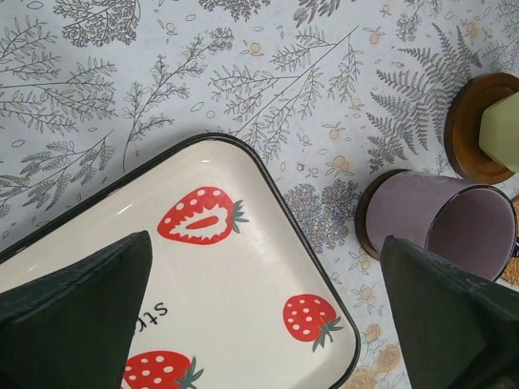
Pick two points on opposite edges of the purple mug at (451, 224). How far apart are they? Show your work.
True span ≈ 12.7 cm
Endpoints: (359, 207), (517, 237)
Span in the image = sqrt((517 - 359)^2 + (237 - 207)^2) = 161 px
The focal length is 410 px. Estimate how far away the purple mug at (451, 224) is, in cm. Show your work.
Depth = focal length * true span / span in the image = 410 * 12.7 / 161 = 32.3 cm
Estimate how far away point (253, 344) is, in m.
0.36
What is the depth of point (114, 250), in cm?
11.9
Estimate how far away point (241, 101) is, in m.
0.32
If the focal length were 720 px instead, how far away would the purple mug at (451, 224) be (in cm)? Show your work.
Depth = focal length * true span / span in the image = 720 * 12.7 / 161 = 56.8 cm
